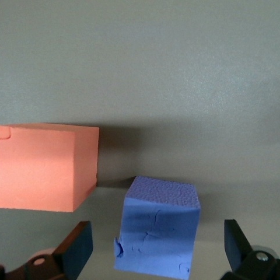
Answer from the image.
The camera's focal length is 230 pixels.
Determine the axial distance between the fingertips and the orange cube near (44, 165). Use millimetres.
5 mm.
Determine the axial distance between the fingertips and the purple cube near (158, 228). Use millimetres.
6 mm.
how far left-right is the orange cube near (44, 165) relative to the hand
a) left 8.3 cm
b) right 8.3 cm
a)
